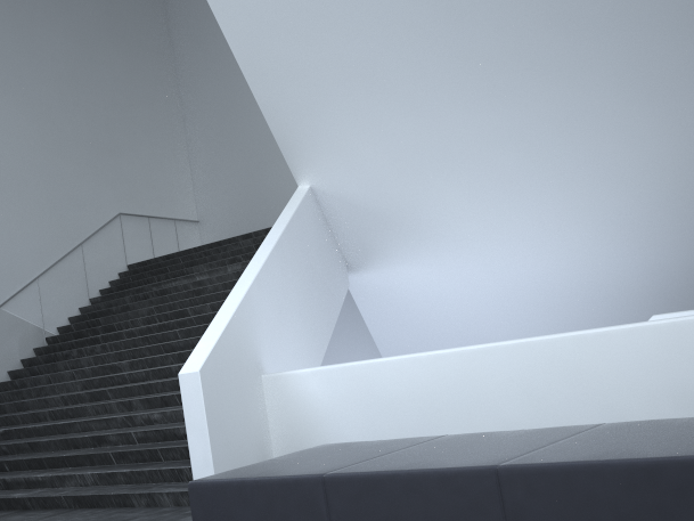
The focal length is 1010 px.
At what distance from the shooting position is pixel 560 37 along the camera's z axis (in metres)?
10.7

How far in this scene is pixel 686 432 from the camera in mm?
5558

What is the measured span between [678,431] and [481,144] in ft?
24.5

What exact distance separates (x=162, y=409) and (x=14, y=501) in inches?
78.4

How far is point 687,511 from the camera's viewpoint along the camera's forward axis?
4768 mm

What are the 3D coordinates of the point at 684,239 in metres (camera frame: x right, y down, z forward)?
(4.09, -0.26, 12.70)

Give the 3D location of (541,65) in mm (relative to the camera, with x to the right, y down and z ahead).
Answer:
(2112, -2126, 11151)

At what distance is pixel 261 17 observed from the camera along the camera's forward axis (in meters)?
12.4

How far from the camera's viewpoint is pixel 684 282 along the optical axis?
13421mm

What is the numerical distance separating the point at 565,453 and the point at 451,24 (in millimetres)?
6771

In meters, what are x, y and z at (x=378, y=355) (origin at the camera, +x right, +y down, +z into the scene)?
(0.64, 1.94, 21.01)

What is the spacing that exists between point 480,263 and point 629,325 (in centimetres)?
630

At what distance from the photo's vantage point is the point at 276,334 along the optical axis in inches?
481

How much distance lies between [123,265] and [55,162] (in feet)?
8.98

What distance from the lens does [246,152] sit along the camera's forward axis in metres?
23.0

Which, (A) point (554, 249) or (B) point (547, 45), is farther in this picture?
(A) point (554, 249)

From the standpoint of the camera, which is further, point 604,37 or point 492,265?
point 492,265

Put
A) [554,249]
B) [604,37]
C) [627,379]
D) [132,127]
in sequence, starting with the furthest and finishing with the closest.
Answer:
[132,127] > [554,249] > [604,37] > [627,379]

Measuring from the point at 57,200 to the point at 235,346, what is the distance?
31.3 ft

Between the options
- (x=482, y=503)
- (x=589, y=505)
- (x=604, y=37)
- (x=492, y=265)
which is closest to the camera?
(x=589, y=505)

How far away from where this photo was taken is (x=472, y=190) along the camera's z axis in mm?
13657

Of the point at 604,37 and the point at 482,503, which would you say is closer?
the point at 482,503

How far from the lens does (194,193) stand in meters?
24.1
